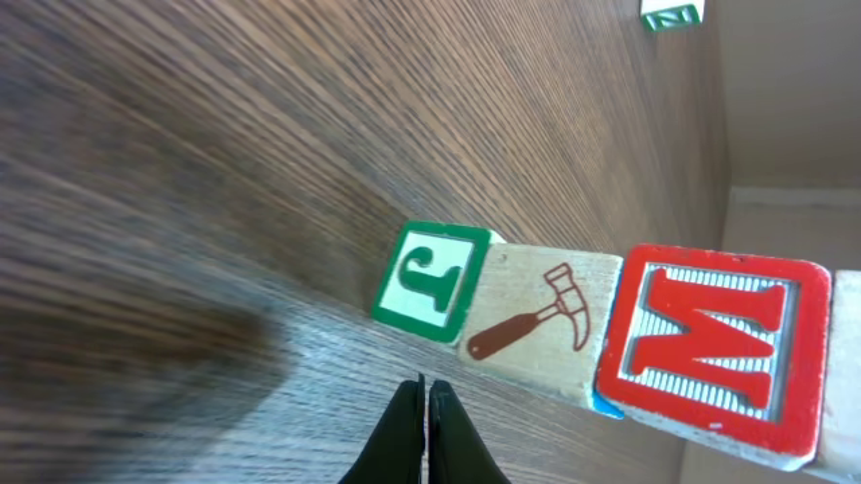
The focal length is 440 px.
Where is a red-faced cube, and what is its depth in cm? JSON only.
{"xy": [713, 369], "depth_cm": 6.9}
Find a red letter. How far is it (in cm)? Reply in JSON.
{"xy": [682, 301], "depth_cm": 7.6}
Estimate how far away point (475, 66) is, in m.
0.143
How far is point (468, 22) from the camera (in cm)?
13.8
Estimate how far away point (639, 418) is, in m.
0.076
